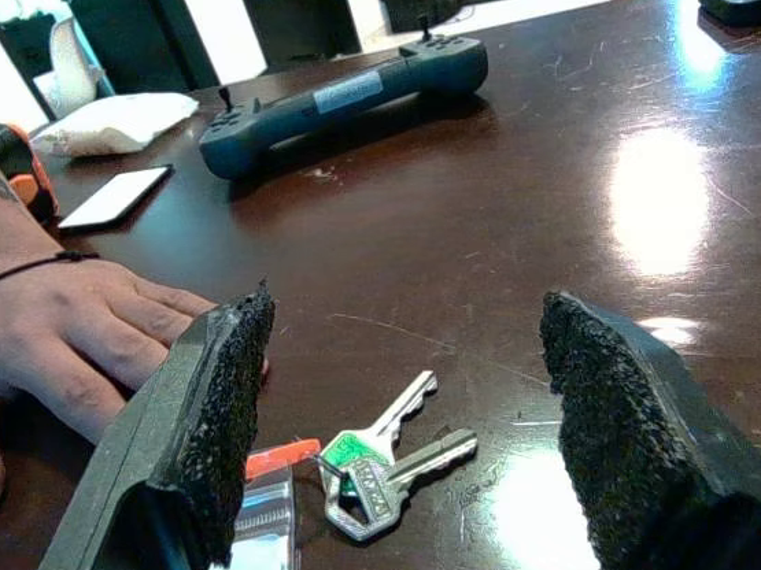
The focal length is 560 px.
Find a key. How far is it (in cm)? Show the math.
Pixel: (381, 484)
Opposite edges: (327, 517), (475, 437)
Span in pixels = sqrt((475 - 327)**2 + (517 - 437)**2) = 168 px
Real span ~ 5.2 cm
Distance from the camera = focal length * real span / span in pixels = 560 * 5.2 / 168 = 17.3 cm
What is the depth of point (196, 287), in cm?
31.8
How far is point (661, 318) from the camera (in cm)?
19.6
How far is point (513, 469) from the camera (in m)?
0.17
